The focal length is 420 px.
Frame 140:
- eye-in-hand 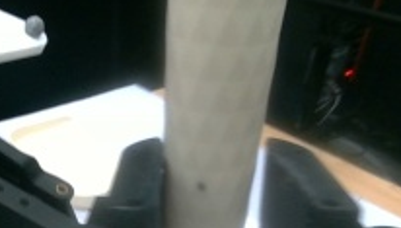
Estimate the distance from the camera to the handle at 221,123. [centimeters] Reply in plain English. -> The depth of the handle at 221,123 is 8.2 centimetres.
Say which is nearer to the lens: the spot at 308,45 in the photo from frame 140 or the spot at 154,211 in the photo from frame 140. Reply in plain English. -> Weighing the spot at 308,45 in the photo from frame 140 against the spot at 154,211 in the photo from frame 140 for camera distance, the nearer is the spot at 154,211 in the photo from frame 140.
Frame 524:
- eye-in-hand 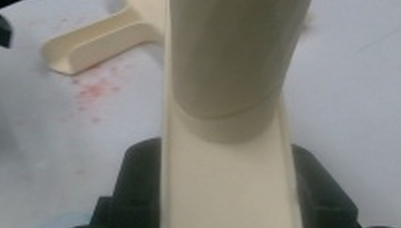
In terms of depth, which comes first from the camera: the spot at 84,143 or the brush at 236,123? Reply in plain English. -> Out of the spot at 84,143 and the brush at 236,123, closest to the camera is the brush at 236,123.
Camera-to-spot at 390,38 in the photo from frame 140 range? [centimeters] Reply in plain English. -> From the look of it, the spot at 390,38 in the photo from frame 140 is 180.6 centimetres from the camera.
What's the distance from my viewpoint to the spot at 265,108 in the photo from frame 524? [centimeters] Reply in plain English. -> From where the picture was taken, the spot at 265,108 in the photo from frame 524 is about 9.5 centimetres away.
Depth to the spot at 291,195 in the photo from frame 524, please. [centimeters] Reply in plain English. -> The range from the camera to the spot at 291,195 in the photo from frame 524 is 8.5 centimetres.
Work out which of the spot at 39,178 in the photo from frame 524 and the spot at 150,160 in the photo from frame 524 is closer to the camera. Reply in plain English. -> When the spot at 39,178 in the photo from frame 524 and the spot at 150,160 in the photo from frame 524 are compared by distance to the camera, the closer is the spot at 150,160 in the photo from frame 524.
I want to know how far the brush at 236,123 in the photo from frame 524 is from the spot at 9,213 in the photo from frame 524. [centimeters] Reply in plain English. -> The brush at 236,123 in the photo from frame 524 and the spot at 9,213 in the photo from frame 524 sit about 20.3 centimetres from each other.
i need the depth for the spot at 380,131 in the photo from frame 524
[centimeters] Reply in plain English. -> The estimated depth of the spot at 380,131 in the photo from frame 524 from the camera is 25.5 centimetres.
